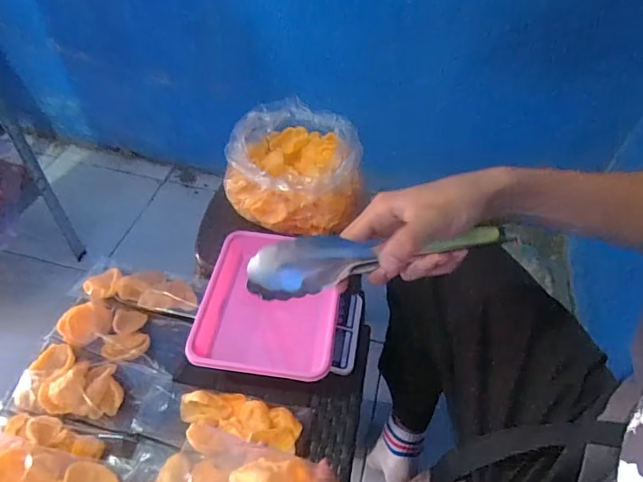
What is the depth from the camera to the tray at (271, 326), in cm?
64.0
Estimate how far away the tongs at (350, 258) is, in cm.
36.2
